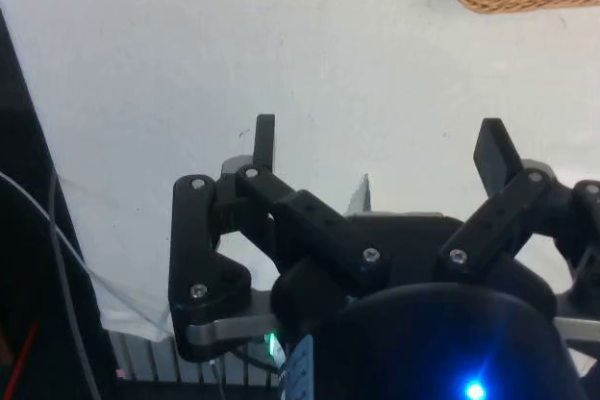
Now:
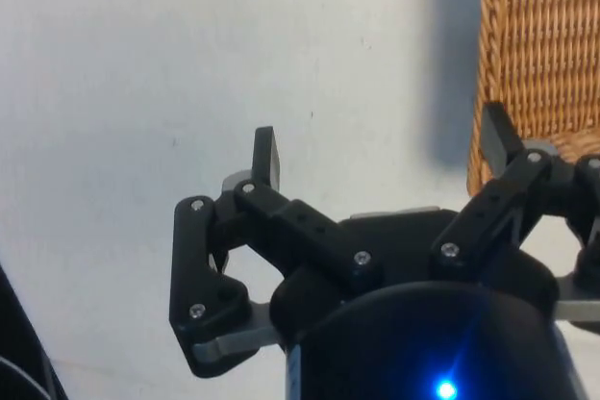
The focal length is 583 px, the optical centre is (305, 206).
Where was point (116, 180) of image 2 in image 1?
out of view
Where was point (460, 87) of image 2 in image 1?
out of view
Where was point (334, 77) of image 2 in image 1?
out of view
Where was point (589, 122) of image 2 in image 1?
out of view
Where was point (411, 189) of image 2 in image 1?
[401, 3]
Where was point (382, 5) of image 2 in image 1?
out of view
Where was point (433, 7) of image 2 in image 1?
out of view
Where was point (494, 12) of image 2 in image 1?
out of view
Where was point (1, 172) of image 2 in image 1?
out of view
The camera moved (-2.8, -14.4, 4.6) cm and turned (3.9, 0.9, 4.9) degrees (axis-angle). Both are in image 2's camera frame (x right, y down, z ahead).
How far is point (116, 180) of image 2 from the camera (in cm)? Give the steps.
In image 1: out of view, so can't triangulate
Depth by eye ≈ 49.9 cm
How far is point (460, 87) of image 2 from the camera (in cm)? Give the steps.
In image 1: out of view, so can't triangulate
Depth by eye ≈ 45.3 cm
